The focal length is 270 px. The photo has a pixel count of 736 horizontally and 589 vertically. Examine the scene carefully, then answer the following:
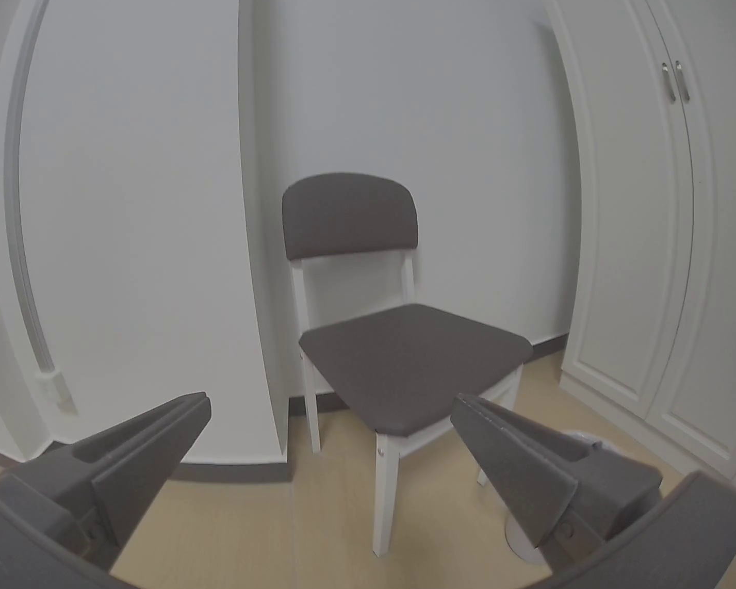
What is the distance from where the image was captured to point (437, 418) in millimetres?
355

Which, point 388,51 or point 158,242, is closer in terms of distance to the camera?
point 158,242

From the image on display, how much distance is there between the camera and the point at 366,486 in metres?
0.655

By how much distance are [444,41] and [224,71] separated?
813 mm

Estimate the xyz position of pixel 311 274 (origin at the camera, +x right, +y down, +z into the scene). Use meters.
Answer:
(-0.170, -0.061, 0.793)

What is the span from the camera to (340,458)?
2.465 ft

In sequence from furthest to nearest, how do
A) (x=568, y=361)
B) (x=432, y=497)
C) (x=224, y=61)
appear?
(x=568, y=361) → (x=432, y=497) → (x=224, y=61)

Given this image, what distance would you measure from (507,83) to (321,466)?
4.918 feet

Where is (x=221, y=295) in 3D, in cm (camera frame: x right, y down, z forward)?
(-29.1, 0.7, 48.1)

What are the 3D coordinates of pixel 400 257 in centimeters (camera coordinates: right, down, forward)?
(9.7, -10.9, 78.7)

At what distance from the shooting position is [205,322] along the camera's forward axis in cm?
48.5

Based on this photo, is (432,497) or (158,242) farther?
(432,497)

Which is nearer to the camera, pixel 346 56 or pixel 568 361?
pixel 346 56

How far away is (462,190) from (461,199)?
33mm

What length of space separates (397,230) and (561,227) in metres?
0.867

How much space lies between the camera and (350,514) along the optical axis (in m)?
0.570

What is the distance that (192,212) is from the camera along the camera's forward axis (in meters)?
0.423

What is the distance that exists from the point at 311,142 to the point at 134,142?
48.2 centimetres

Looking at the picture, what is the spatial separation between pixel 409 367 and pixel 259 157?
0.682 m

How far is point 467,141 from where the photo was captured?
824 mm

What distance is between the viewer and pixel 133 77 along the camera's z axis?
0.982 ft

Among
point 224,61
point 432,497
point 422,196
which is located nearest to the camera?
point 224,61

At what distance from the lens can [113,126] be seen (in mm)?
318
